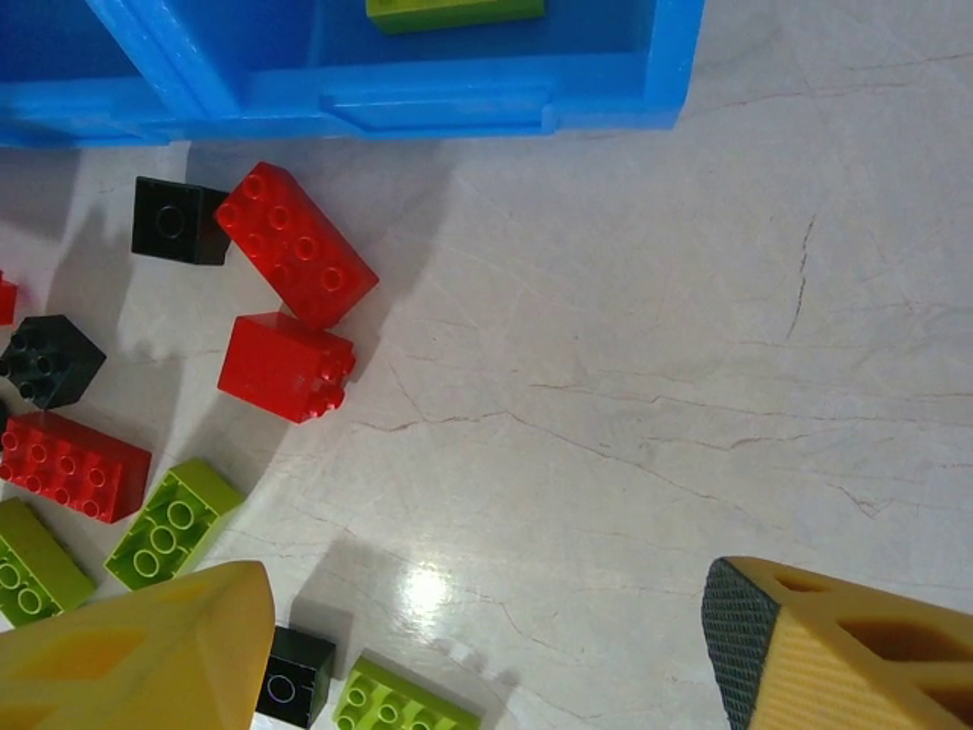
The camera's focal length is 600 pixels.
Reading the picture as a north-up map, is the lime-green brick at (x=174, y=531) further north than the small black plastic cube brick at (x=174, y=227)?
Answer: No
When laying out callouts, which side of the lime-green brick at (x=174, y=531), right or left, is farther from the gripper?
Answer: Left
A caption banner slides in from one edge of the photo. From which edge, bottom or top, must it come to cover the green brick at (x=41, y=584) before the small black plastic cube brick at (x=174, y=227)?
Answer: Bottom
